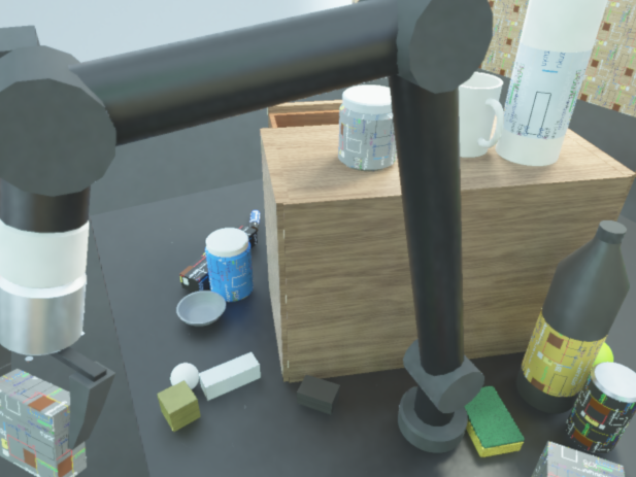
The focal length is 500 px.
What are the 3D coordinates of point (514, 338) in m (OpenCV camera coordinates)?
(0.329, 0.167, 0.840)

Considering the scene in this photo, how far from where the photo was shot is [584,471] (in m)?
0.551

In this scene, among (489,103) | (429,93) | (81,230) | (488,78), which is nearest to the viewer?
(81,230)

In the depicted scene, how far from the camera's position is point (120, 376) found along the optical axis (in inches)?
65.06

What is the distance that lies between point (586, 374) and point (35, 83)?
0.754 meters

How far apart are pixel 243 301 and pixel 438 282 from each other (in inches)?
20.35

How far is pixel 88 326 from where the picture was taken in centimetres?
184.1

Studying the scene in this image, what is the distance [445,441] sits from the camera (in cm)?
68.8

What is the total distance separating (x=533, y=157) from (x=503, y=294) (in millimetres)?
213

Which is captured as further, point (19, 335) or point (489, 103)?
point (489, 103)

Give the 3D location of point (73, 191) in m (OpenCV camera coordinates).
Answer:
(-0.155, -0.030, 0.316)

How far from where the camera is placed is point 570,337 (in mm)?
678

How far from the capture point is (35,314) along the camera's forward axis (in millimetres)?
349

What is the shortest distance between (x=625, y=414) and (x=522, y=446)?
0.142 meters

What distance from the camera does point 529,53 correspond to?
2.111ft

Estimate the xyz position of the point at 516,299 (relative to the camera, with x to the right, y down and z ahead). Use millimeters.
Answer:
(311, 95, 786)

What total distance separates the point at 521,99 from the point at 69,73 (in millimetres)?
570

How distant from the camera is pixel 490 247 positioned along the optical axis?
71.4cm

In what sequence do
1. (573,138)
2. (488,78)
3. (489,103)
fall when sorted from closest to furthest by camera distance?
(489,103), (488,78), (573,138)

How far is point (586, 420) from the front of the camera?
2.265ft

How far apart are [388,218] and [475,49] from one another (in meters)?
0.308

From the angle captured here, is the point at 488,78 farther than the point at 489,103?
Yes
